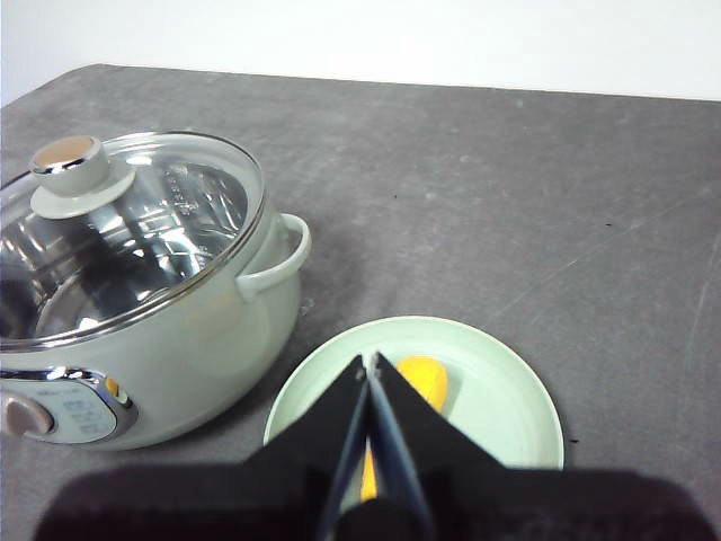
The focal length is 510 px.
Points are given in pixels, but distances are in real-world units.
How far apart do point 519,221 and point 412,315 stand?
164mm

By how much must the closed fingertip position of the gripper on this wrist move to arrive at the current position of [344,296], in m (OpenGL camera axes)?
(-0.024, 0.000, -0.344)

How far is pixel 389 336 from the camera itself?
415 millimetres

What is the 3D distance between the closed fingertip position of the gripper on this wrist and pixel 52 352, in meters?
0.240

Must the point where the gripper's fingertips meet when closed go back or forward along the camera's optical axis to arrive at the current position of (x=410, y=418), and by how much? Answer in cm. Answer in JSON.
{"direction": "back", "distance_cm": 3.9}

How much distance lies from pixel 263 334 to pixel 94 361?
111 mm

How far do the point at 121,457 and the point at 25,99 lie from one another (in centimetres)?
85.6

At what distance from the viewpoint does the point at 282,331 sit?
39.7 centimetres

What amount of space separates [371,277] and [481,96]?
0.388 metres

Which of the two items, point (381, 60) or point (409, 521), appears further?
point (381, 60)

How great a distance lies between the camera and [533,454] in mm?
339

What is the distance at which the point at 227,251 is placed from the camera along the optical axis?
332 mm

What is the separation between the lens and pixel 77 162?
331 mm

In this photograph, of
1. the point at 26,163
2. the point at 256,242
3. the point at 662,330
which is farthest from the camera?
the point at 26,163

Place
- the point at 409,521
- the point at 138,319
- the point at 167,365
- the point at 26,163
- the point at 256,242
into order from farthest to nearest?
the point at 26,163
the point at 256,242
the point at 167,365
the point at 138,319
the point at 409,521

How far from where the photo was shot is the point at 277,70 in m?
0.886

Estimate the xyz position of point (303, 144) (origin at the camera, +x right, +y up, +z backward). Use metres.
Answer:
(-0.090, 0.170, -0.696)

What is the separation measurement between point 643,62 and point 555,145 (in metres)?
0.172

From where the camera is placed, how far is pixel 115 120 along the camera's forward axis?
827 millimetres

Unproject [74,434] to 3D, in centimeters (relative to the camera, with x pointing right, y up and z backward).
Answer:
(-18.8, -10.5, -32.5)

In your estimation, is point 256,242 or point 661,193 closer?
point 256,242

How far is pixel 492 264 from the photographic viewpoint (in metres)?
0.485

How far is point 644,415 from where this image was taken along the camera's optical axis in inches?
14.09

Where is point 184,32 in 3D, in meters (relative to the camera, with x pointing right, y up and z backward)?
(-0.331, 0.423, -0.911)

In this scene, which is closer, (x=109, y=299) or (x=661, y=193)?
(x=109, y=299)

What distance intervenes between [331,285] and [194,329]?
18.7 centimetres

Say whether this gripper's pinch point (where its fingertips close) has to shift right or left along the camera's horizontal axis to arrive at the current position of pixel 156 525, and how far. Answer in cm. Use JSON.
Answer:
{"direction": "left", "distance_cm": 2.2}
